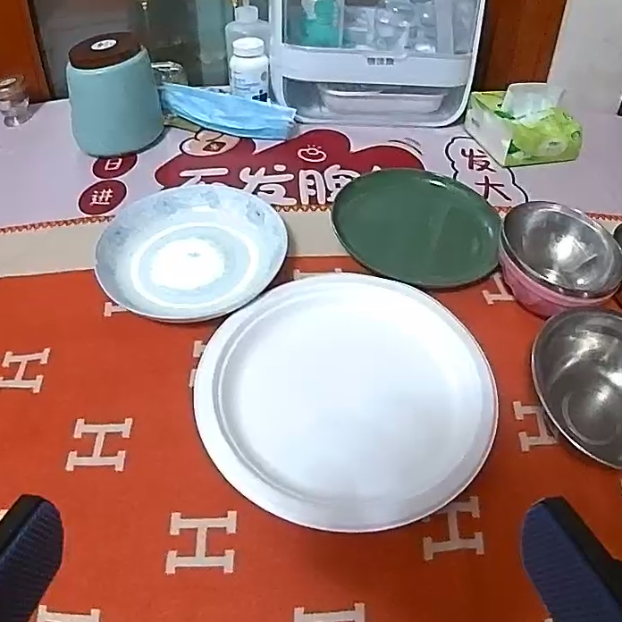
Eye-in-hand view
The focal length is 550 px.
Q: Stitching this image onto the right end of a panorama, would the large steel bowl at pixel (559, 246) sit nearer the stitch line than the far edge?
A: No
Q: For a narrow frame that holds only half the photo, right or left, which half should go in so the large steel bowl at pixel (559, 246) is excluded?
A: Left
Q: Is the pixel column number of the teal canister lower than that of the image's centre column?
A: Yes
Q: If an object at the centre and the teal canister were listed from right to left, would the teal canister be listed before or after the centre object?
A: After
